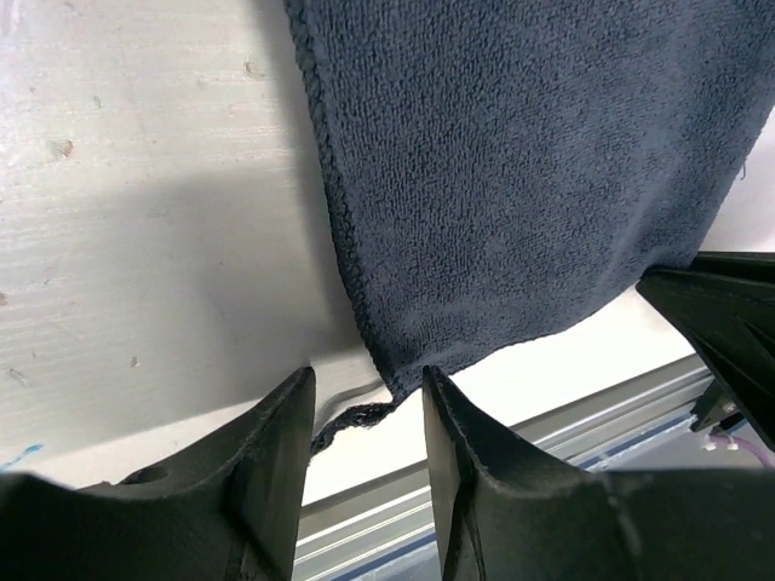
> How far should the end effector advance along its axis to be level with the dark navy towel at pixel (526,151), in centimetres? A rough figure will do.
3
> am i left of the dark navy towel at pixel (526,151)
yes
